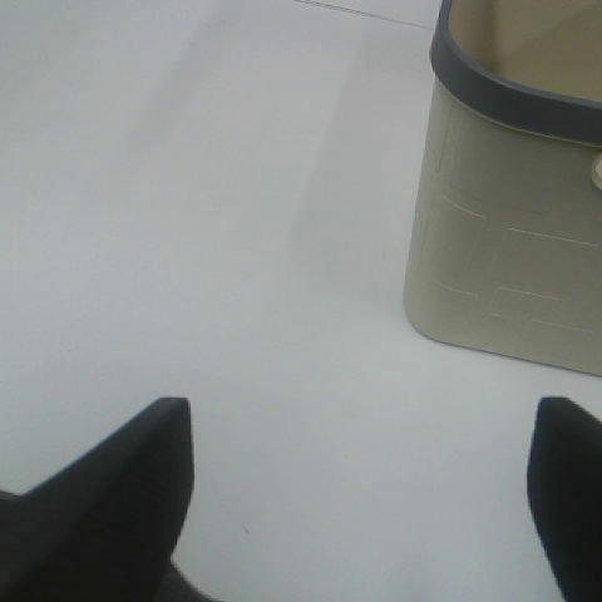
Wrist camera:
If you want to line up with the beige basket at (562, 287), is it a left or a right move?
Right
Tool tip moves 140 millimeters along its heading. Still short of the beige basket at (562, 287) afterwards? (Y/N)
Y
